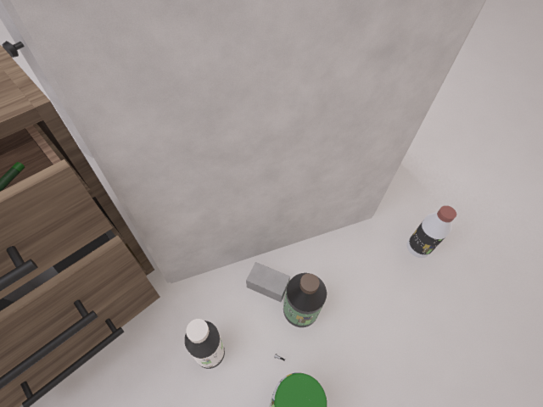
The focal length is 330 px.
**Question:** How far away from the viewer does the block at <267, 281> sit?
**Answer:** 63.6 cm

**Question:** Along the viewing direction, how far away is the bottle at <204, 343>?
**Answer:** 48.0 cm

**Question:** How far does the bottle at <204, 343> sit from point <208, 253>?
**Answer:** 18.2 cm

**Question:** Estimate the extra distance from the camera to point <208, 253> compared with point <407, 49>.
**Answer:** 22.2 cm

**Question:** Based on this photo, what's the distance between point <533, 59> and the block at <267, 281>?
**Answer:** 126.1 cm

